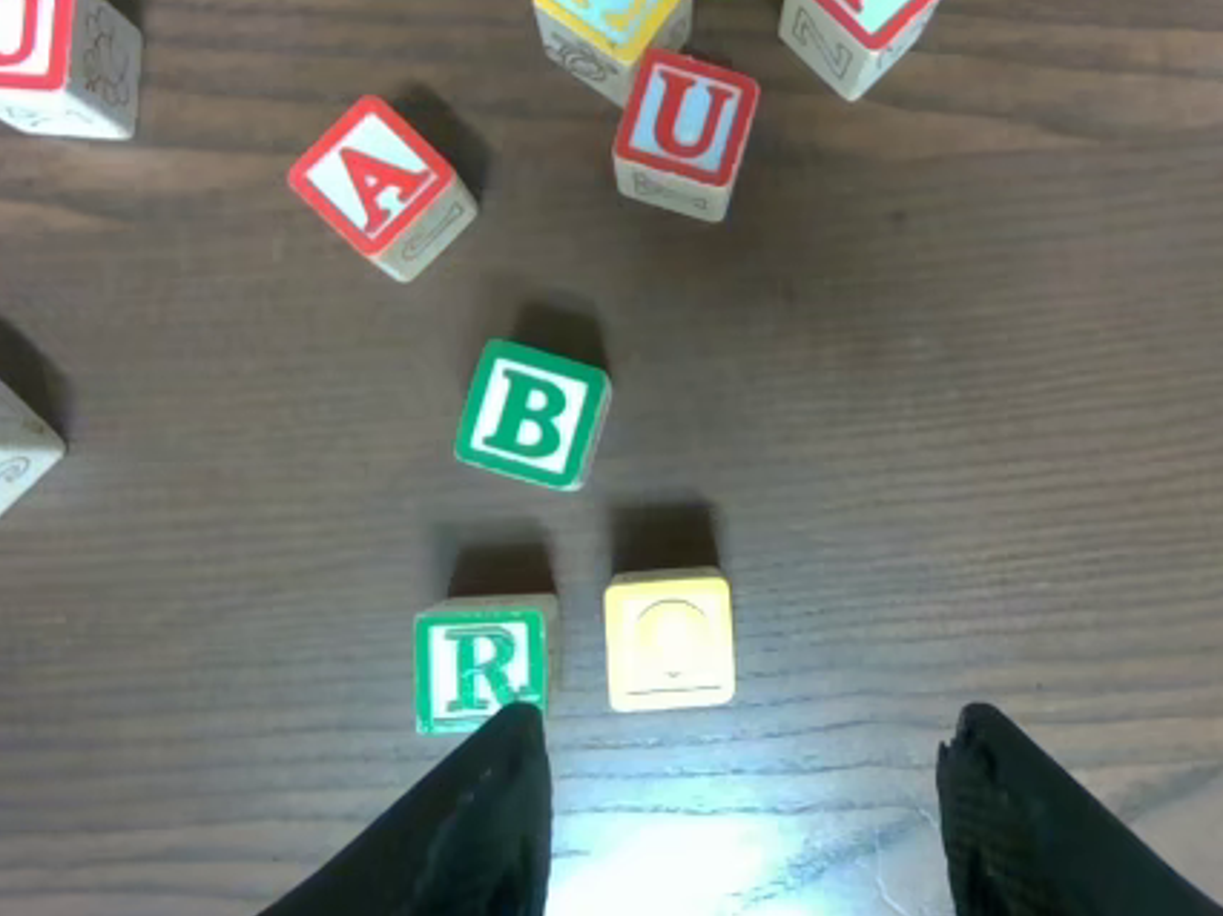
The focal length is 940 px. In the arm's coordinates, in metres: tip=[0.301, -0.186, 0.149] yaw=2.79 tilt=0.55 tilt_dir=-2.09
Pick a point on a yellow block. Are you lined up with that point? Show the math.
Yellow block: pixel (664, 604)
Where the gripper would land: (678, 618)
Gap right in the image ≈ -0.003 m
Gap up in the image ≈ 0.003 m
Image right, in the arm's axes = (cos(yaw), sin(yaw)) = (cos(2.79), sin(2.79)) = (-0.939, 0.344)
Image up, in the arm's axes = (-sin(yaw), cos(yaw)) = (-0.344, -0.939)
Move = gap right · image right + gap up · image up = -0.003 · (-0.939, 0.344) + 0.003 · (-0.344, -0.939) = (0.002, -0.004) m
Goal = tip + move = (0.301, -0.186) + (0.002, -0.004) = (0.303, -0.190) m
Distance to move = √(0.002² + (-0.004)²) = 0.004 m
Lined up (within 0.02 m)? 0.004 < 0.02, so yes
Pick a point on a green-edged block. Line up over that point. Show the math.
Green-edged block: pixel (538, 403)
Where the gripper would land: (678, 618)
Gap right in the image ≈ -0.033 m
Gap up in the image ≈ 0.051 m
Image right, in the arm's axes = (cos(yaw), sin(yaw)) = (cos(2.79), sin(2.79)) = (-0.939, 0.344)
Image up, in the arm's axes = (-sin(yaw), cos(yaw)) = (-0.344, -0.939)
Move = gap right · image right + gap up · image up = -0.033 · (-0.939, 0.344) + 0.051 · (-0.344, -0.939) = (0.013, -0.059) m
Goal = tip + move = (0.301, -0.186) + (0.013, -0.059) = (0.314, -0.245) m
Distance to move = √(0.013² + (-0.059)²) = 0.060 m
Lined up before the move (within 0.02 m)? 0.060 ≥ 0.02, so no
